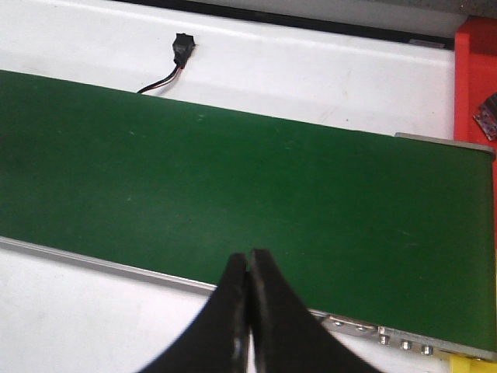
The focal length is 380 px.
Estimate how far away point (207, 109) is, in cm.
33.1
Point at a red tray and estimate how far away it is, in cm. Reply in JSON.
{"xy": [477, 35], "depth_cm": 40.7}
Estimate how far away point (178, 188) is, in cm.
30.2
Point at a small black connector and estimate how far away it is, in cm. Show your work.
Location: (183, 44)
Edge pixels: (176, 63), (187, 35)
Span in the image = √((187 − 176)² + (63 − 35)²) = 30 px
Actual span ≈ 3.6 cm
Distance = focal length × actual span ÷ span in the image = 380 × 3.6 ÷ 30 = 45.6 cm
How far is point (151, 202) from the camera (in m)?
0.299
